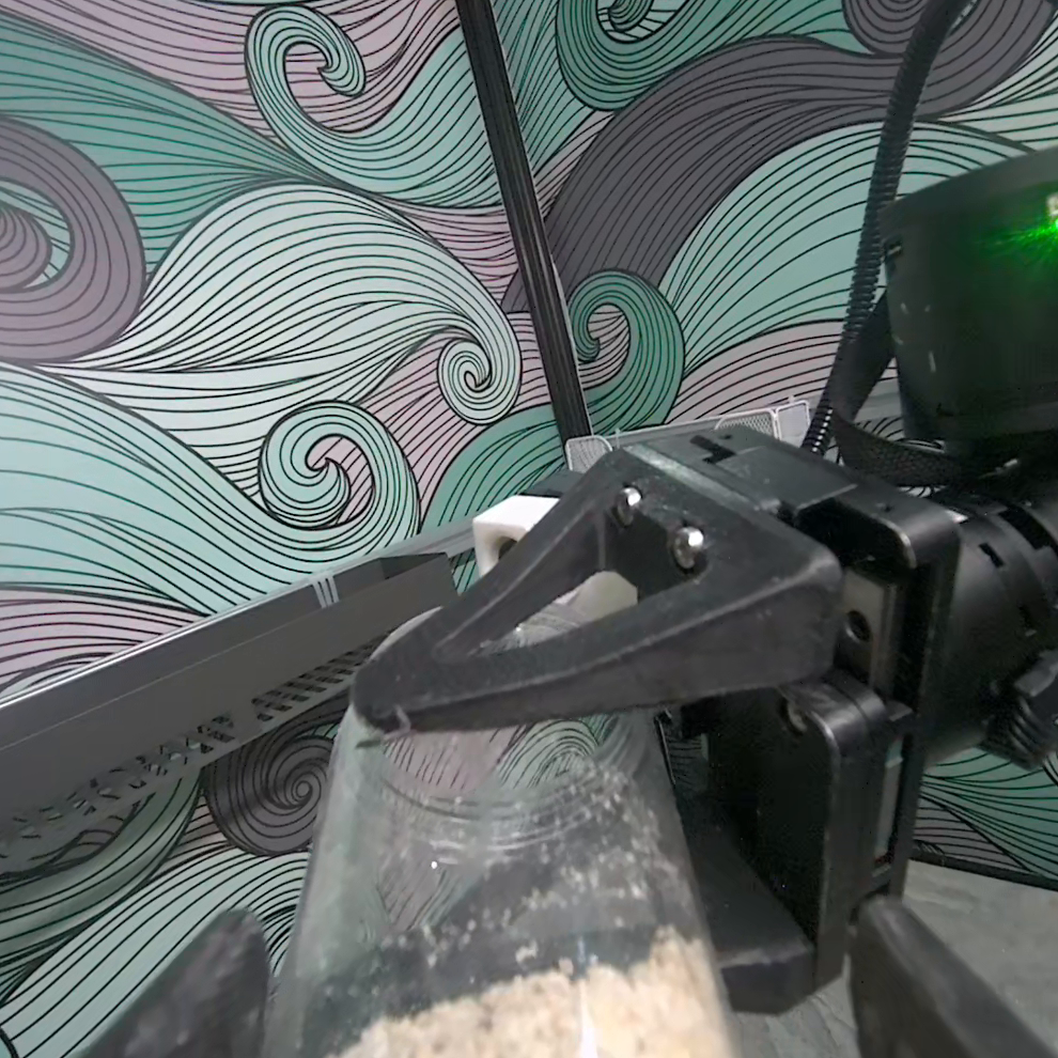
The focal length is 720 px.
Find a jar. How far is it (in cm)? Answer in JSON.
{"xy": [500, 998], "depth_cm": 8.3}
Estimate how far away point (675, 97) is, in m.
0.727
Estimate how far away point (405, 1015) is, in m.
0.083
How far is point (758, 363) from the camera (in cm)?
73.6
